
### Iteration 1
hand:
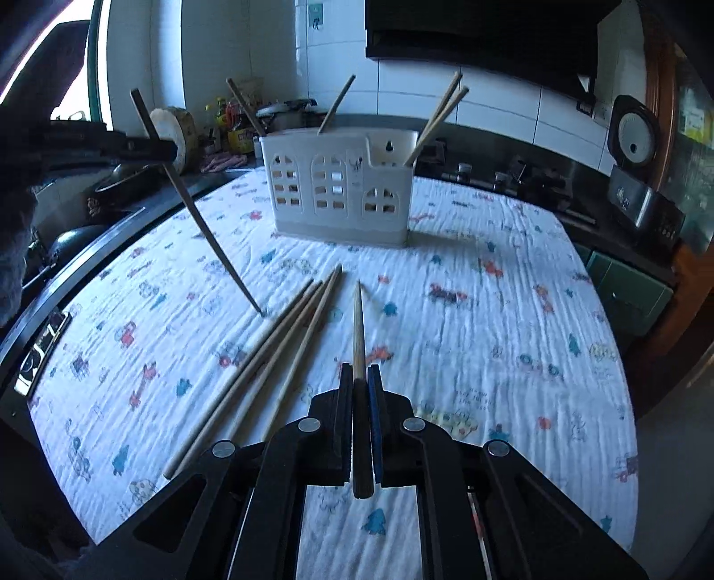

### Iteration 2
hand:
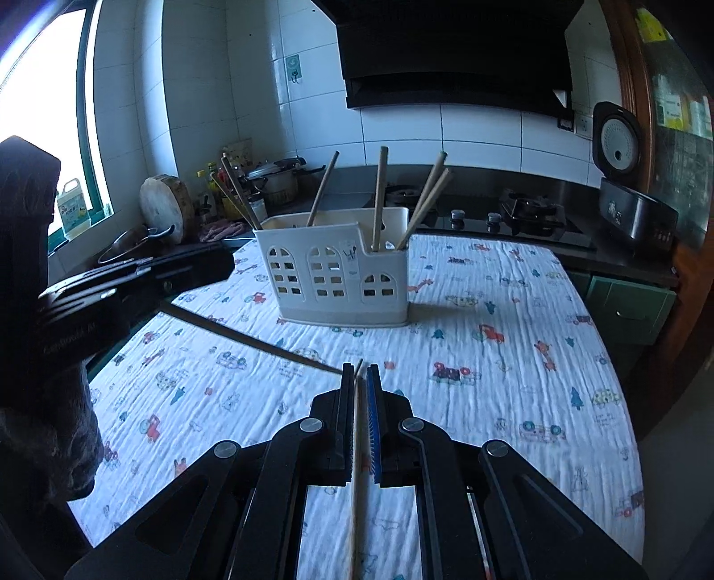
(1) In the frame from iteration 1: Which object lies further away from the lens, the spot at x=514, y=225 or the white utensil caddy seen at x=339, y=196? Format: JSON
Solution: {"value": "spot at x=514, y=225"}
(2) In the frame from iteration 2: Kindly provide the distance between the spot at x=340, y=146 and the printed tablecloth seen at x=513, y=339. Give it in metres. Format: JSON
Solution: {"value_m": 1.089}
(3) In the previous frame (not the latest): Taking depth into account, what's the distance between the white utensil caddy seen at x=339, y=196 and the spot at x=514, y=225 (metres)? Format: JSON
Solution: {"value_m": 0.323}
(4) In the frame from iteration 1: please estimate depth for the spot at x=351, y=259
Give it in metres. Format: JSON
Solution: {"value_m": 0.332}
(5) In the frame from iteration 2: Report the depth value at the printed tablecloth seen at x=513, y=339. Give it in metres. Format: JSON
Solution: {"value_m": 0.316}
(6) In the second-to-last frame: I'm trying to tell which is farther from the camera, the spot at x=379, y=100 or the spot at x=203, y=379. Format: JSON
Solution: {"value": "spot at x=379, y=100"}
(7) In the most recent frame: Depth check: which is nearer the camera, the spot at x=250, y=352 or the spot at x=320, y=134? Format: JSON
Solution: {"value": "spot at x=250, y=352"}
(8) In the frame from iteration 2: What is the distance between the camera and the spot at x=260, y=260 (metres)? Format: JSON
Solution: {"value_m": 0.611}
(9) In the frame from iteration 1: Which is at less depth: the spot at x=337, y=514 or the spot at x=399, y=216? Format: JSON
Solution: {"value": "spot at x=337, y=514"}
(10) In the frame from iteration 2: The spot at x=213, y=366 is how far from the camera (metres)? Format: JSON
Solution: {"value_m": 0.335}
